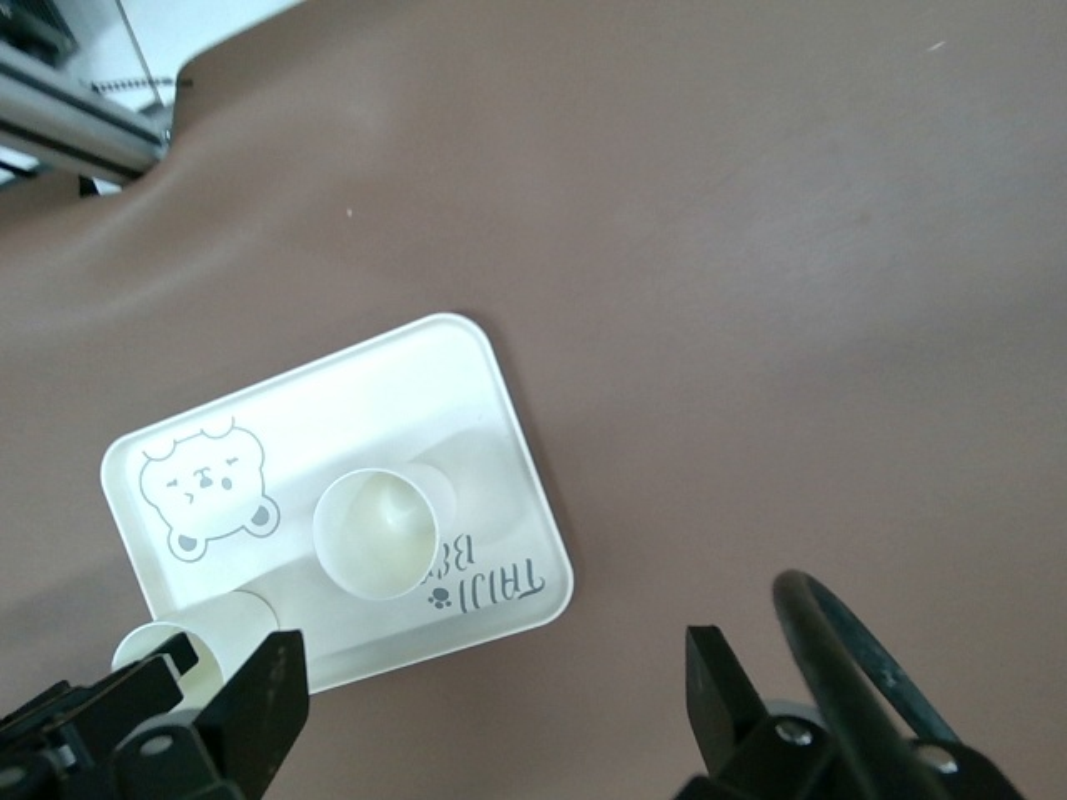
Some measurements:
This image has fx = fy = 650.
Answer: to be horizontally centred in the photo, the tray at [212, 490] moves right.
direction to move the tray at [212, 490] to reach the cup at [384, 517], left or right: right
